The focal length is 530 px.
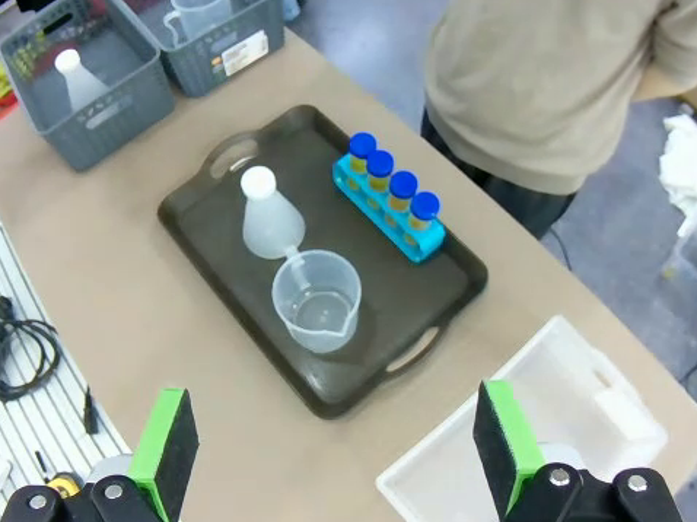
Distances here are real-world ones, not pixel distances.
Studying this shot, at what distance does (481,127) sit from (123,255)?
1.854 feet

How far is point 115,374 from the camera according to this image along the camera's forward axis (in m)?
0.65

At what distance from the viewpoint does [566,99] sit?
24.92 inches

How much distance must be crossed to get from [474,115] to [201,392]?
55.1cm

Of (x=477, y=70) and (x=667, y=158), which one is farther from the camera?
(x=667, y=158)

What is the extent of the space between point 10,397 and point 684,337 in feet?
6.24

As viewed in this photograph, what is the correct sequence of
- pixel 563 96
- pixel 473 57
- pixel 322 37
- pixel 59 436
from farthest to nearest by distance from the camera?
pixel 322 37 > pixel 59 436 > pixel 473 57 > pixel 563 96

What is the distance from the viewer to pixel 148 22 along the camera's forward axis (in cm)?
89.7

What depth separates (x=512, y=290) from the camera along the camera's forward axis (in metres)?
0.68

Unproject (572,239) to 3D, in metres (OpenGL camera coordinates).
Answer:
(0.767, 0.069, -1.707)

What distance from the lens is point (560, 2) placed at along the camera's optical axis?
0.54 m

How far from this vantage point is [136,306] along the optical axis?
0.69m

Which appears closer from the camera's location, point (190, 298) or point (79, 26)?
point (190, 298)

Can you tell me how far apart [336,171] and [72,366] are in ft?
1.77

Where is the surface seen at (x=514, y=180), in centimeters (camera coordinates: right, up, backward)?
(26.7, 12.9, -81.8)

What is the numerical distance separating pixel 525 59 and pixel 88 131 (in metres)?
0.63

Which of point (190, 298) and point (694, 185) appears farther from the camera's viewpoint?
point (694, 185)

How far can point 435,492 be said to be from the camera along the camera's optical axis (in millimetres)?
591

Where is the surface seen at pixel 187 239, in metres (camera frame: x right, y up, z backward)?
(-0.224, 0.029, -0.714)

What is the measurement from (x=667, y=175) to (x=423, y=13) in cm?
123.1

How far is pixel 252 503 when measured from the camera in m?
0.59

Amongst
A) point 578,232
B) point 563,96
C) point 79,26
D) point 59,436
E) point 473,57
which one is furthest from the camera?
point 578,232

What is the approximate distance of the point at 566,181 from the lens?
0.79 m
